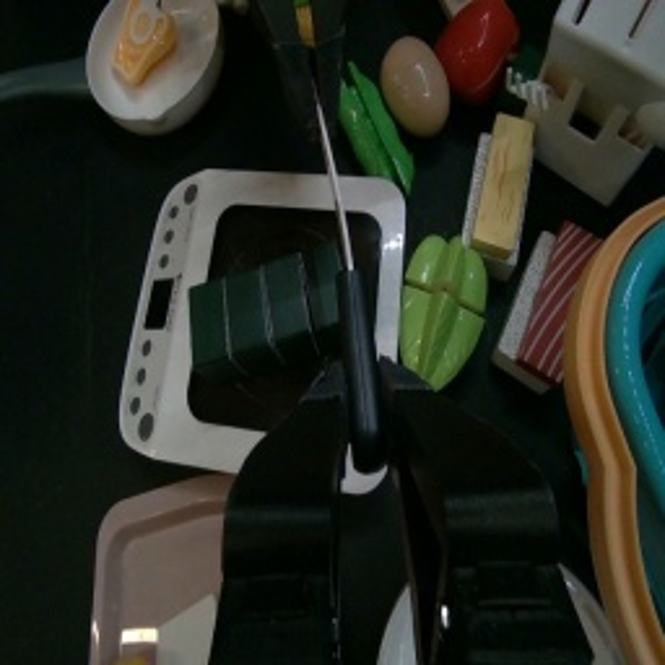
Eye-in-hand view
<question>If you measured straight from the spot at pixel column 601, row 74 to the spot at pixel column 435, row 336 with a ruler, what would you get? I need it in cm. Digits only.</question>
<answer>13.9</answer>
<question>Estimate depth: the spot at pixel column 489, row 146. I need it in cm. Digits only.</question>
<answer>28.4</answer>
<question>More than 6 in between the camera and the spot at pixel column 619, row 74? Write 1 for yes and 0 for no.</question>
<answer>1</answer>
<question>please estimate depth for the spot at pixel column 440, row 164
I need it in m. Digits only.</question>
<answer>0.311</answer>
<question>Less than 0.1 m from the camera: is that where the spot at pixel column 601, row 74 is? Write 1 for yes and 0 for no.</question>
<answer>0</answer>
